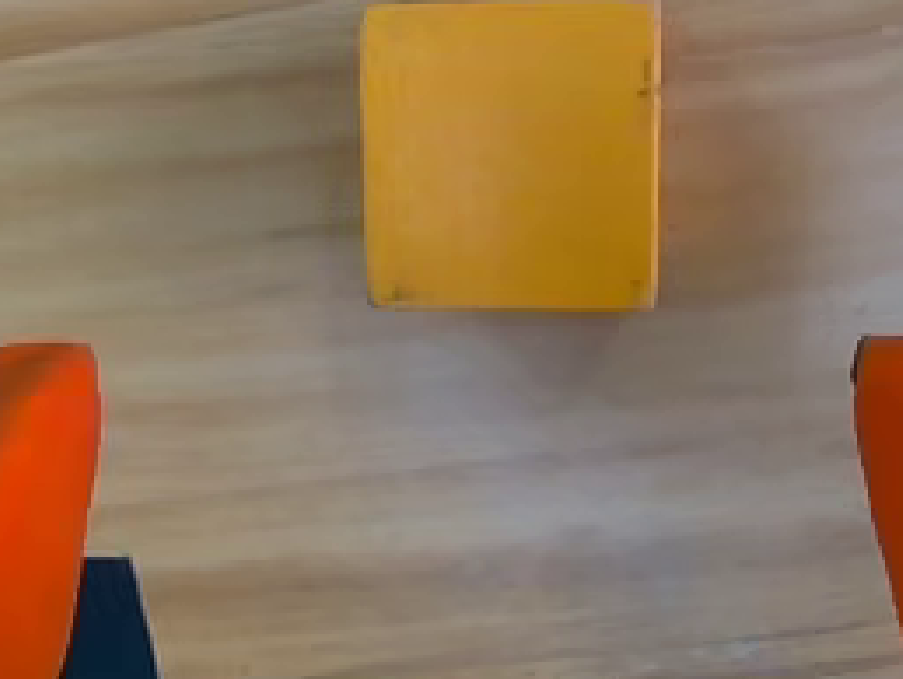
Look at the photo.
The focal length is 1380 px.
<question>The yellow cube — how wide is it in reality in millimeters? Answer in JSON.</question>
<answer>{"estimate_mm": 37}</answer>
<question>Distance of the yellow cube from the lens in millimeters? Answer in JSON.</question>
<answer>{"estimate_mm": 176}</answer>
